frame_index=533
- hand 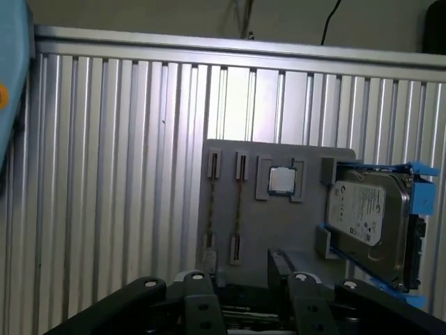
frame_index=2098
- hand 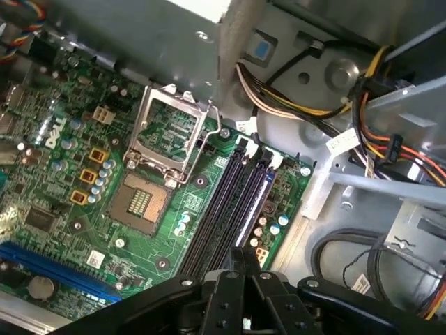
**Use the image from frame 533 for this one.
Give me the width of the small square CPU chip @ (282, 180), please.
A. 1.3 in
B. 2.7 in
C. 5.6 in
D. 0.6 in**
A

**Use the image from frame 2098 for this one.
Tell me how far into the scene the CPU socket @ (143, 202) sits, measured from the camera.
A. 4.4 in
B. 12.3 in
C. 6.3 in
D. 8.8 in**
D

